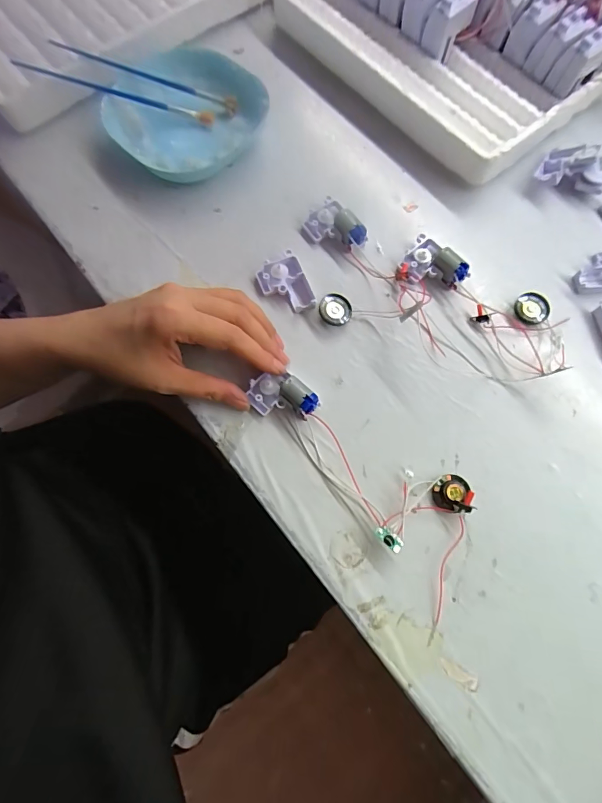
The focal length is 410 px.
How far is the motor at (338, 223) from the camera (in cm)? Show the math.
Edge pixels: (312, 211), (360, 247)
Physical size ≈ 5.0 cm
Size in pixels = √((360 − 312)² + (247 − 211)²) = 60 px
Depth = focal length × physical size / size in pixels = 410 × 5.0 / 60 = 34.2 cm
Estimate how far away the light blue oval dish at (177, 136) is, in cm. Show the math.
Edge pixels: (120, 74), (232, 163)
Physical size ≈ 12.7 cm
Size in pixels = √((232 − 120)² + (163 − 74)²) = 143 px
Depth = focal length × physical size / size in pixels = 410 × 12.7 / 143 = 36.4 cm
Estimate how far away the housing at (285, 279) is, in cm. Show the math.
Edge pixels: (273, 260), (298, 313)
Physical size ≈ 4.6 cm
Size in pixels = √((298 − 273)² + (313 − 260)²) = 59 px
Depth = focal length × physical size / size in pixels = 410 × 4.6 / 59 = 32.0 cm
